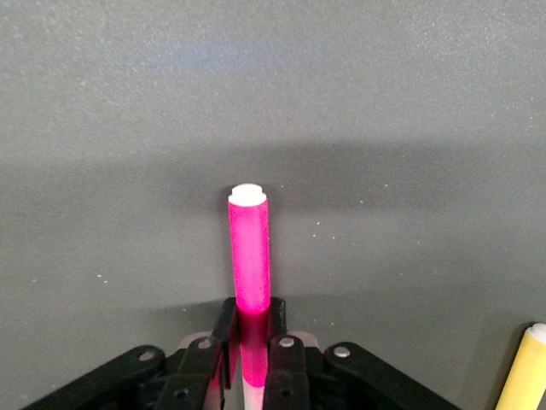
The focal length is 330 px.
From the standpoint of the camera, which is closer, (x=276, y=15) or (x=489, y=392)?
(x=276, y=15)

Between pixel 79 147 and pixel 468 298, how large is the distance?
0.195 meters

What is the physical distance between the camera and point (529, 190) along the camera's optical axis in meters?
0.151

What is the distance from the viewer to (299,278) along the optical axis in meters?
0.158

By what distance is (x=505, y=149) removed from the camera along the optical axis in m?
0.145

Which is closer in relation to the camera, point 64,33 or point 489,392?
point 64,33

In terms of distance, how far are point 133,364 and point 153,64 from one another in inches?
4.24

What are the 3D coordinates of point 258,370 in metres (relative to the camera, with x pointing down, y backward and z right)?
(0.074, -0.151, -0.008)

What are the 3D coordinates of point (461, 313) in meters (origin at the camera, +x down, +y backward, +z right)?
(0.054, -0.169, 0.096)

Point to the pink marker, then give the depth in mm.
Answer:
(251, 256), 131 mm

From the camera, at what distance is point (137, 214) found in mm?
144

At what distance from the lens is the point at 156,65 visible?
0.416ft

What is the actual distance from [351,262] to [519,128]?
0.307ft

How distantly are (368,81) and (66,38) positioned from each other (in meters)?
0.117

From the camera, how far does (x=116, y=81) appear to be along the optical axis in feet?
0.419

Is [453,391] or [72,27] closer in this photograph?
[72,27]

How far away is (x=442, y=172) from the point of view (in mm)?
146

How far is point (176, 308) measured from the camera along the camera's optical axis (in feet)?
0.522
